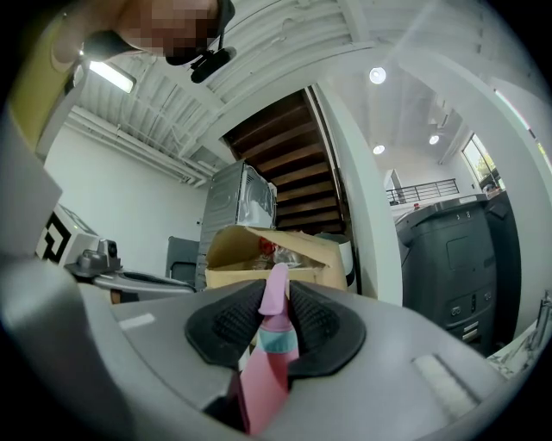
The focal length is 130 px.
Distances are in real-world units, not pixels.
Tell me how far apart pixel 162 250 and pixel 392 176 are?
8050 mm

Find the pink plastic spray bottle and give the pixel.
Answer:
[263, 388]

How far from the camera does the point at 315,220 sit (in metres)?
2.115

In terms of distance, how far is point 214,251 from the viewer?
0.545 metres

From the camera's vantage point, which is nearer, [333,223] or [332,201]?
[332,201]

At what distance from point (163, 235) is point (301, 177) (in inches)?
96.47

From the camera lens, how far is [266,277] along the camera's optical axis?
0.334 meters

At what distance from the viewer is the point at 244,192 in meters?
1.013

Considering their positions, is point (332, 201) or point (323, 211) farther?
point (323, 211)

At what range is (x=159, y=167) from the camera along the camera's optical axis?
5.909ft

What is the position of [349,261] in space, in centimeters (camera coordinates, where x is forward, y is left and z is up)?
(106.5, -65.1, -39.6)

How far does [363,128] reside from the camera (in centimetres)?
345.7

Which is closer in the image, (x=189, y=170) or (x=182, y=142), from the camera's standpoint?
(x=182, y=142)

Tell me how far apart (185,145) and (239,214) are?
1586 mm

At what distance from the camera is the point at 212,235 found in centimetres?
99.0

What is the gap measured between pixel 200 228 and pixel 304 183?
2.221 metres

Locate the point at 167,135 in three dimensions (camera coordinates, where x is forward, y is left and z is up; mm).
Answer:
(1534, 1801, 1348)

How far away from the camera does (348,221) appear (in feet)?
6.837
